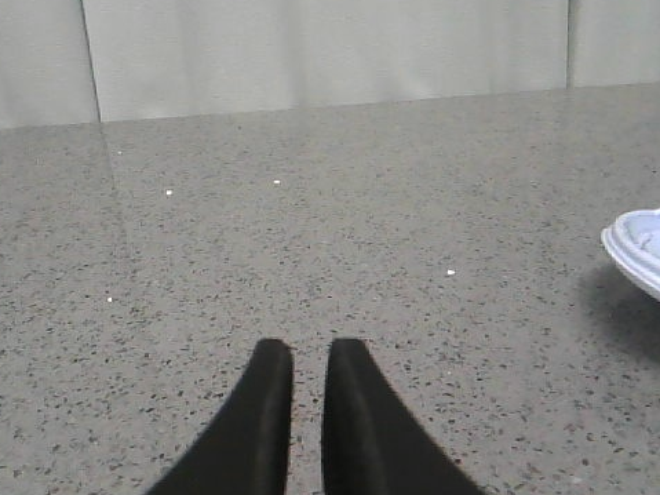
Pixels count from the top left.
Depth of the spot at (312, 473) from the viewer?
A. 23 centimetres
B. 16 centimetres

A

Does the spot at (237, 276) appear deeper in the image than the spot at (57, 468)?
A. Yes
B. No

A

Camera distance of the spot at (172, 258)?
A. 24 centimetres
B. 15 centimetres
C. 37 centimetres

C

